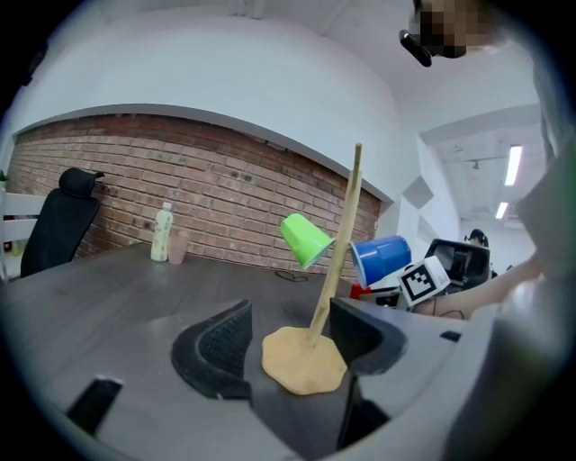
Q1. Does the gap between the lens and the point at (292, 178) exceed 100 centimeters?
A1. Nope

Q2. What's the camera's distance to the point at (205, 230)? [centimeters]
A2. 61.4 centimeters

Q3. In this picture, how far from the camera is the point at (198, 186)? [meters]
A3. 0.587 meters

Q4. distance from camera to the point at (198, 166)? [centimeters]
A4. 57.7 centimeters

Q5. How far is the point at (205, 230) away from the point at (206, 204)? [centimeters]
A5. 12.6 centimeters

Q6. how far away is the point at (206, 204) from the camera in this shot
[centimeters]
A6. 60.9 centimeters

